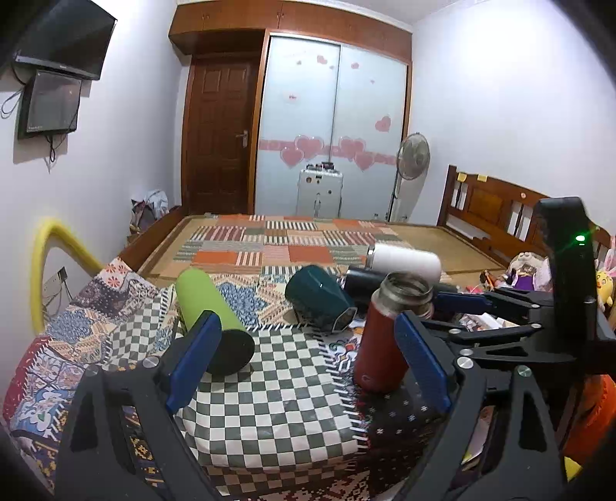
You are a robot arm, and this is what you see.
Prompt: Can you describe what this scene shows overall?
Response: Several cups and bottles sit on patterned cloth in the foreground of a bedroom, with black gripper jaws reaching in from the edge. Behind them are a bed with a wooden headboard, a wardrobe with sliding doors, a standing fan and a closed door. Screens are mounted on the wall at the left.

Prompt: As seen in the photo, which lies farther from the camera: the bed at (293, 239) or the point at (241, 167)?
Response: Of the two, the bed at (293, 239) and the point at (241, 167), the farther is the point at (241, 167).

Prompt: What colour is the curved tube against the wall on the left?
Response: Yellow

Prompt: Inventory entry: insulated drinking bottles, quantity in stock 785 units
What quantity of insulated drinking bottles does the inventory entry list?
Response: The entry lists 785 units in stock.

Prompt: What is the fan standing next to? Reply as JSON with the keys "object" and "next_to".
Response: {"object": "fan", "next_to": "wardrobe"}

Prompt: For this image, is the dark teal cup at (320, 301) less than 10cm away from the camera? Reply YES or NO.
Response: NO

Prompt: checking depth order, the point at (215, 234) or the checked cloth at (277, 389) nearer the camera?
Response: From the camera's viewpoint, the closer of the point at (215, 234) and the checked cloth at (277, 389) is the checked cloth at (277, 389).

